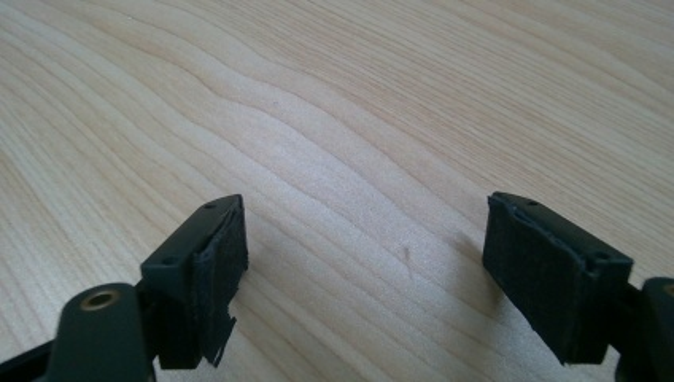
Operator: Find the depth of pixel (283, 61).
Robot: 14.7 cm
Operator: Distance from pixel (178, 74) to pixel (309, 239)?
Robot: 9.2 cm
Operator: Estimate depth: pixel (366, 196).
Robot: 11.5 cm
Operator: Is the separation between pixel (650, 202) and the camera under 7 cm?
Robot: no
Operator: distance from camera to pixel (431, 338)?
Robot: 9.4 cm
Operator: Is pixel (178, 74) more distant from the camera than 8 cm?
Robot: yes
